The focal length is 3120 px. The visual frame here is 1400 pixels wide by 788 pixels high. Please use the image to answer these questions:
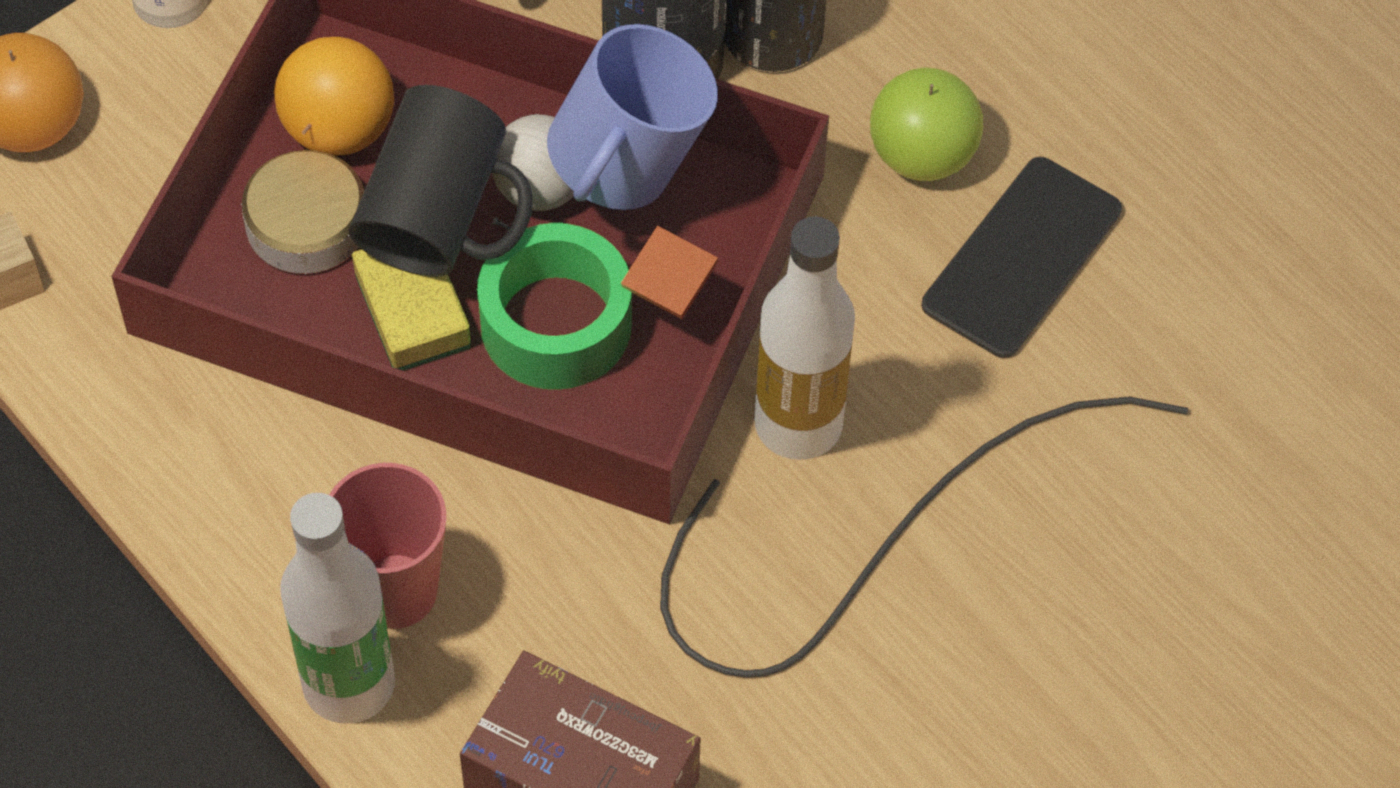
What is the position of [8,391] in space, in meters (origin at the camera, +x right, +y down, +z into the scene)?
(-0.469, -0.002, 2.117)

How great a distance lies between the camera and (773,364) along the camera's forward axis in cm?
200.9

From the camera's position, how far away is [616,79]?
215.3 centimetres

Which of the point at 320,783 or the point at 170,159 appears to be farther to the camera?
the point at 170,159

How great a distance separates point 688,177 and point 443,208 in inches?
8.36

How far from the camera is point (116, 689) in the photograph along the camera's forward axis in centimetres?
278.0

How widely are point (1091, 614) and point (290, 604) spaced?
53.1 centimetres

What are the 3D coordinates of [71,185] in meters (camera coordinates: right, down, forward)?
(-0.443, -0.147, 2.201)

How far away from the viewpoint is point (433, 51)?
88.97 inches

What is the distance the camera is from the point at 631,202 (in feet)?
6.99

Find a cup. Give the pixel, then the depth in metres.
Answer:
(396,534), 2.036 metres

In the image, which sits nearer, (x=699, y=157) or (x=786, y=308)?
(x=786, y=308)

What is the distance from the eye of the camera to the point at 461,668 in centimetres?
202.1

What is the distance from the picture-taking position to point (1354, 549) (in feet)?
6.81

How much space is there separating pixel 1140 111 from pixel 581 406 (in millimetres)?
470

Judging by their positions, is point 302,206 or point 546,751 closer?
point 546,751

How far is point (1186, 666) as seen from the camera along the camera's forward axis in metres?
2.03

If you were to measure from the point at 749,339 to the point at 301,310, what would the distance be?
30.9cm
